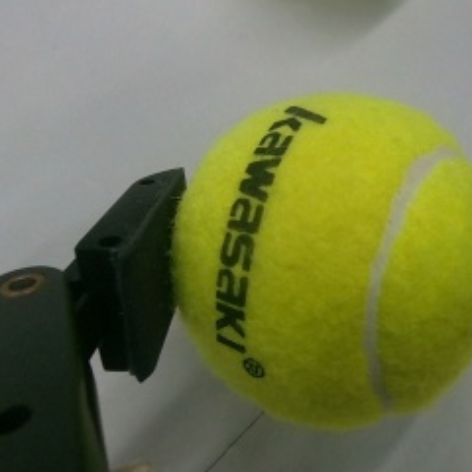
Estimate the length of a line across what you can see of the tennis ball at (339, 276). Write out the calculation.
True size ≈ 6.2 cm
Edges: (339, 95), (339, 427)
Size in pixels = 427 - 95 = 332 px
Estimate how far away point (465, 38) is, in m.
0.166
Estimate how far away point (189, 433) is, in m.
0.109
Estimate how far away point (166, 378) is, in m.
0.113
